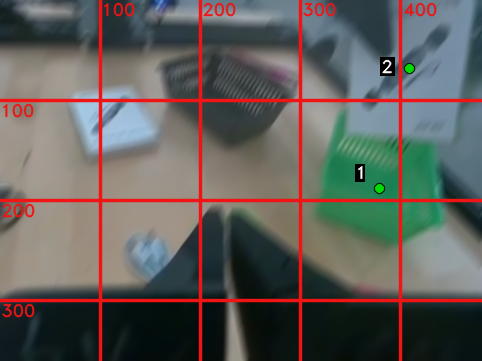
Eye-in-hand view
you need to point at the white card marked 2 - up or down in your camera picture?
Up.
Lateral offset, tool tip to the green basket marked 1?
Right by 0.214 meters.
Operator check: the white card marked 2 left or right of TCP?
Right.
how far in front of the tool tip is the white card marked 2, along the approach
0.195 meters.
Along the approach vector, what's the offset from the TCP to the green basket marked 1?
0.283 meters.
